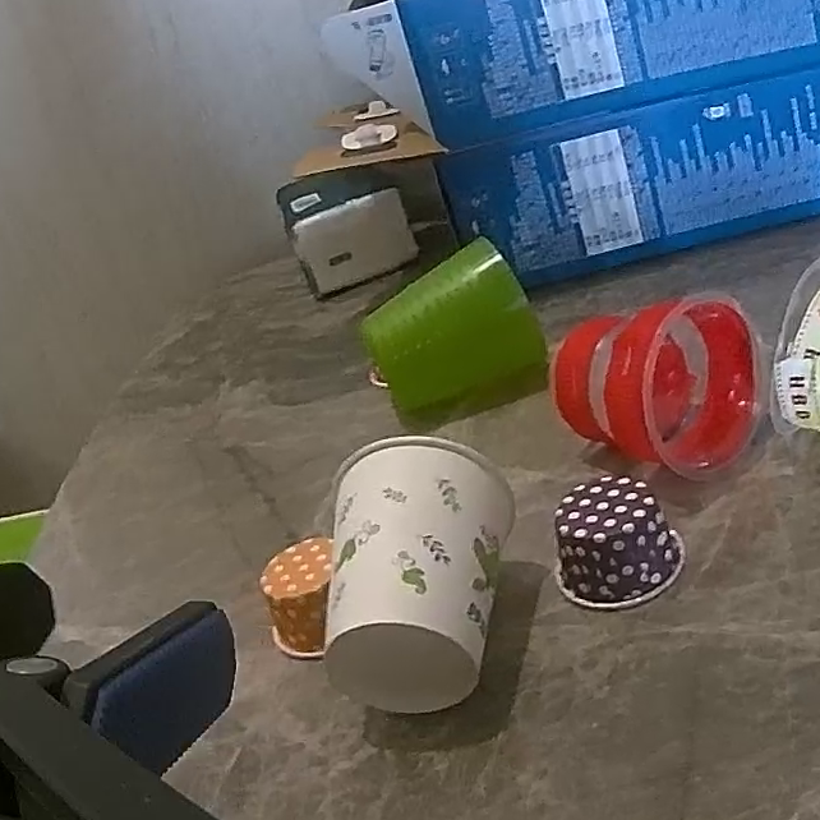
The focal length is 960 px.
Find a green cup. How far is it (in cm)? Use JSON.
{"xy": [460, 339], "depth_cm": 49.7}
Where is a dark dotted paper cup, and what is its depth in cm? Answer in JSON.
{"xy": [616, 547], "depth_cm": 33.8}
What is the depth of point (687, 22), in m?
0.539
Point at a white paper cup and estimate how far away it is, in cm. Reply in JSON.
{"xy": [424, 512], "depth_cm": 32.6}
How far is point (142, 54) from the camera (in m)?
0.754
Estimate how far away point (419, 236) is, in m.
0.765
